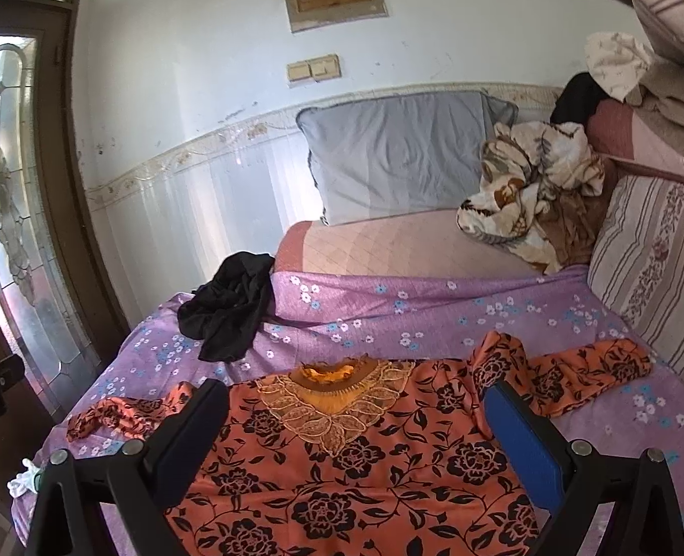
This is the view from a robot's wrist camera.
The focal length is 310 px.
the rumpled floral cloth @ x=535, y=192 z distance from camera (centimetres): 64.9
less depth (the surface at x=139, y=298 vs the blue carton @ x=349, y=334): Blue carton not visible.
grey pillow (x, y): x=399, y=152
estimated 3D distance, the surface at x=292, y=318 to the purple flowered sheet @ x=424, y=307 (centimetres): 32.2
